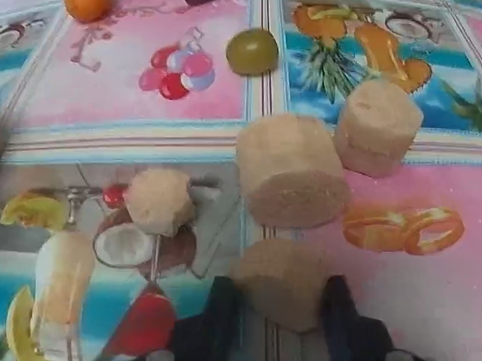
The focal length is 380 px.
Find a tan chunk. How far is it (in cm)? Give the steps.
Location: (158, 201)
Edge pixels: (159, 168), (159, 234)
Size in pixels = 234 - 168 = 66 px
Physical size ≈ 2.3 cm
Depth = focal length × physical size / size in pixels = 380 × 2.3 / 66 = 13.2 cm
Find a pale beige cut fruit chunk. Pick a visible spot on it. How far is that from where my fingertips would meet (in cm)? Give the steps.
Where the fingertips would meet: at (276, 289), depth ≈ 13.1 cm
Pale beige cut fruit chunk: at (291, 176), depth ≈ 12.0 cm
Ahead = object depth - fingertip depth = 12.0 - 13.1 = -1.1 cm
Right of the fingertips ≈ 0.5 cm
Down from the fingertips ≈ -3.9 cm
Total distance = √(ahead² + right² + down²) = √((-1.1)² + 0.5² + (-3.9)²) = 4.1 cm
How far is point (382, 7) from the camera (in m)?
0.239
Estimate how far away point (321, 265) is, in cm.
11.5
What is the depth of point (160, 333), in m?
0.118
